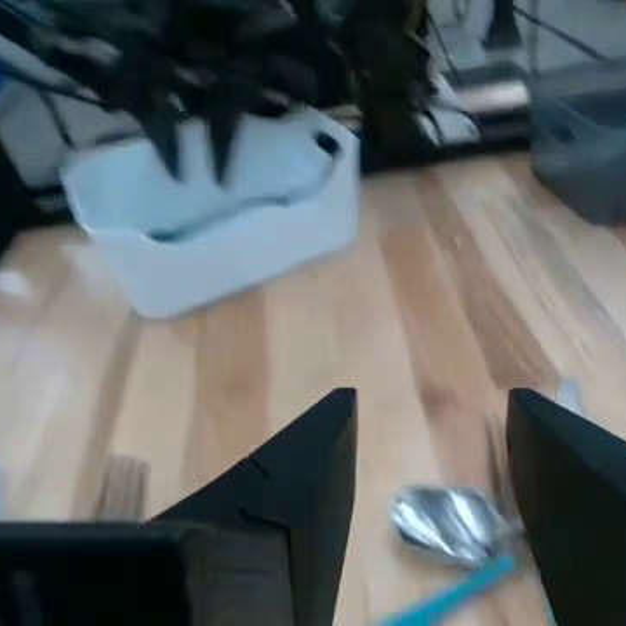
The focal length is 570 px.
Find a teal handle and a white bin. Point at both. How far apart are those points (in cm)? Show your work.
Teal handle: pixel (456, 593), depth ≈ 23.7 cm
White bin: pixel (221, 258), depth ≈ 41.0 cm
Offset in the image plane ≈ 21.7 cm
Depth offset = 41.0 - 23.7 = 17.3 cm
Distance = sqrt(offset in the image plane^2 + depth offset^2) = sqrt(21.7^2 + 17.3^2) = 27.8 cm
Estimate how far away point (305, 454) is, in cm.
7.5
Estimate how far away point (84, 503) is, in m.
0.29
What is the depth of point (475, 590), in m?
0.24
